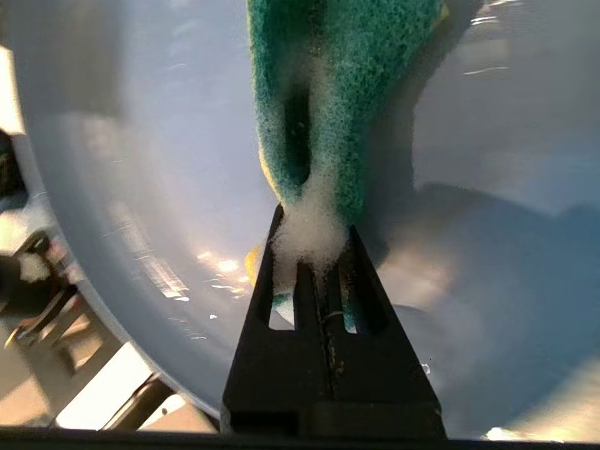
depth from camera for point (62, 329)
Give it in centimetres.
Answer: 52.2 centimetres
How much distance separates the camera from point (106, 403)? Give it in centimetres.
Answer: 47.7 centimetres
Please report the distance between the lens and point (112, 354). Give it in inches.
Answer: 19.3 inches
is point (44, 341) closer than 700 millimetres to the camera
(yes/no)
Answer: yes
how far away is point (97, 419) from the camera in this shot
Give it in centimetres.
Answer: 47.5 centimetres
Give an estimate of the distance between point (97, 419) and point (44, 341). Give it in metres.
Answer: 0.138 metres
